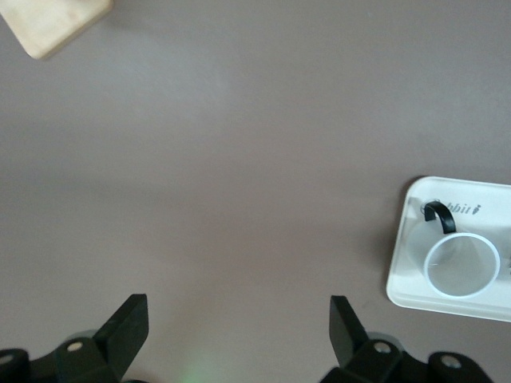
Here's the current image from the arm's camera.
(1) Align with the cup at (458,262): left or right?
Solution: Right.
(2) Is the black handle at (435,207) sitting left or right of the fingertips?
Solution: Right.
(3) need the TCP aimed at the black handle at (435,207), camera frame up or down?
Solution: Up.
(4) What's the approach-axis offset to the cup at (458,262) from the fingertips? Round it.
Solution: Approx. 29cm.
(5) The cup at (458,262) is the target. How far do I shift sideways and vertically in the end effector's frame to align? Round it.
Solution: Right 31cm and down 7cm.
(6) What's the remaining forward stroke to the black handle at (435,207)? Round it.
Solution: Approx. 26cm.
